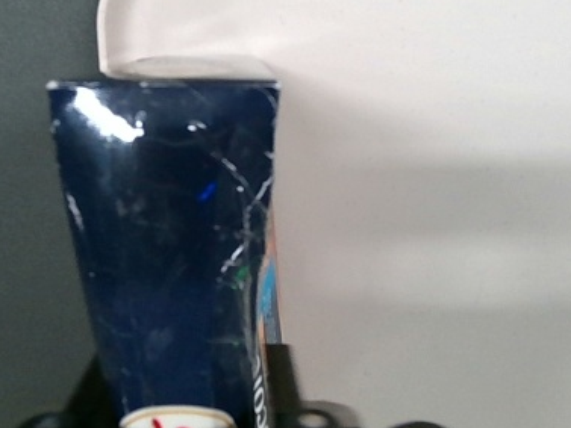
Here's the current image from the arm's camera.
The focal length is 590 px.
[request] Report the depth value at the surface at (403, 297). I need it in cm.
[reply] 24.9 cm
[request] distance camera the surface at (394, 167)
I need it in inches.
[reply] 9.2 in
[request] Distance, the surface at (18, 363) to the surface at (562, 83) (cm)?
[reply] 24.9 cm
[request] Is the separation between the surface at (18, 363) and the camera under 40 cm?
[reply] yes
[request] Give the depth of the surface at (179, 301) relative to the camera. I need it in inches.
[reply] 4.4 in
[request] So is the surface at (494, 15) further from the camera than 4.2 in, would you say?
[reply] yes
